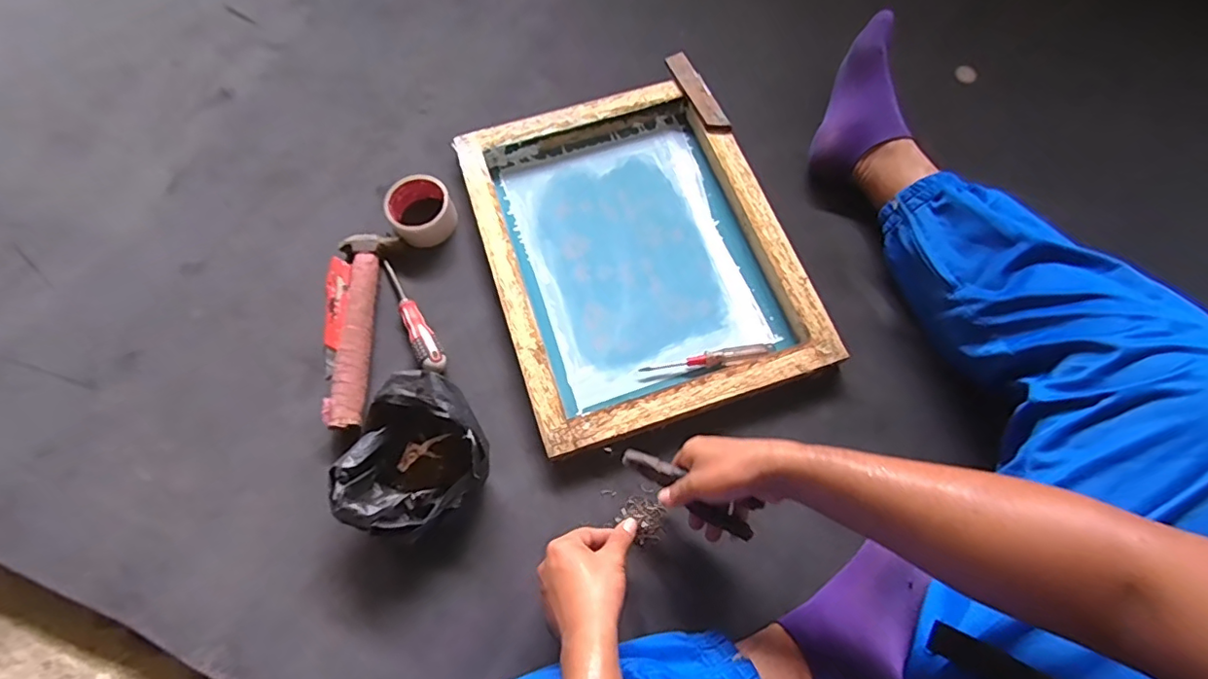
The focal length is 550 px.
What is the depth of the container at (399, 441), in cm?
61.3
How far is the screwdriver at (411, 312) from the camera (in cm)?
71.5
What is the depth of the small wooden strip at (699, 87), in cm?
81.6
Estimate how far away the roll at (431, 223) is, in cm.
76.4
